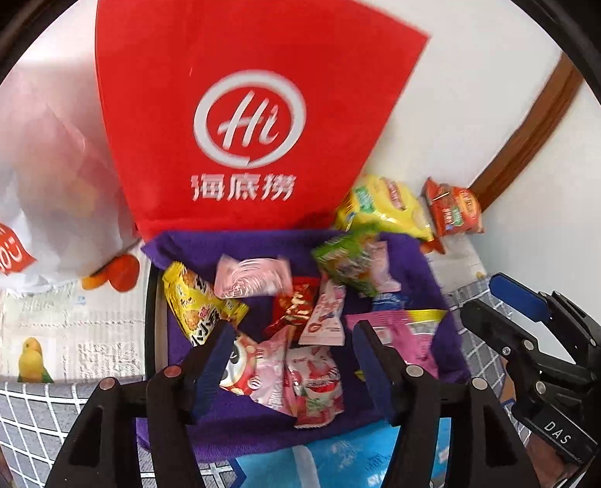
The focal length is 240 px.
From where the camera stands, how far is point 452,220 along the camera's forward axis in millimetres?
405

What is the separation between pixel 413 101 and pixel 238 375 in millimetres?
399

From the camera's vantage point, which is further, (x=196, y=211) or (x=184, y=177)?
(x=196, y=211)

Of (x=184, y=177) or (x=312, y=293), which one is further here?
(x=312, y=293)

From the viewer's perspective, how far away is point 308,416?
0.157 m

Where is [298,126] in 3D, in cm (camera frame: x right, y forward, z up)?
(-0.1, 17.3, 9.3)

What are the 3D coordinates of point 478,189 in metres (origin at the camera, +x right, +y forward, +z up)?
(0.456, 0.477, 0.151)

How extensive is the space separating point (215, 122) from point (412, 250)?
11.36 inches

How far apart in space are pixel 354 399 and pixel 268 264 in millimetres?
162

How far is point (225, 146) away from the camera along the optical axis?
172 millimetres

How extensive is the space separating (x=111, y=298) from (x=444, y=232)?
21.18 inches

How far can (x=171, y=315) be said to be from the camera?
0.644 feet

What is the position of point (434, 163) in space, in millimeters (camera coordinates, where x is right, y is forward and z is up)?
(268, 406, 165)

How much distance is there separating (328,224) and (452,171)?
36.7 cm

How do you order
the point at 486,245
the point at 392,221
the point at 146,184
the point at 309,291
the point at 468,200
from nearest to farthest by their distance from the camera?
the point at 146,184 < the point at 309,291 < the point at 392,221 < the point at 468,200 < the point at 486,245

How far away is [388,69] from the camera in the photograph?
5.33 inches

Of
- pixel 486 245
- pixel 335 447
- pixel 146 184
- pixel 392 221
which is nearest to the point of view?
pixel 335 447

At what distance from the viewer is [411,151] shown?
1.211ft

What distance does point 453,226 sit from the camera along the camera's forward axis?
1.337ft

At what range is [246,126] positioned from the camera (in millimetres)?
163

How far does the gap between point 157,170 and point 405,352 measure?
26.6 cm

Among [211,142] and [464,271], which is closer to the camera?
[211,142]

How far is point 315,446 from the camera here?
0.423ft
